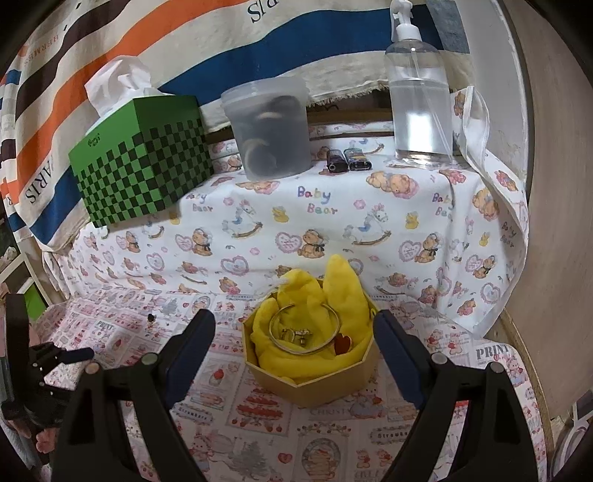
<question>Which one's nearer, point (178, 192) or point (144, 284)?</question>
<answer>point (178, 192)</answer>
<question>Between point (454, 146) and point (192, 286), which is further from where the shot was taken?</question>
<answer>point (192, 286)</answer>
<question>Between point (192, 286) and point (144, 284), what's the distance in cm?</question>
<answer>11.0 centimetres</answer>
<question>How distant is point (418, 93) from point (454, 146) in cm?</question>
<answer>7.4 centimetres</answer>
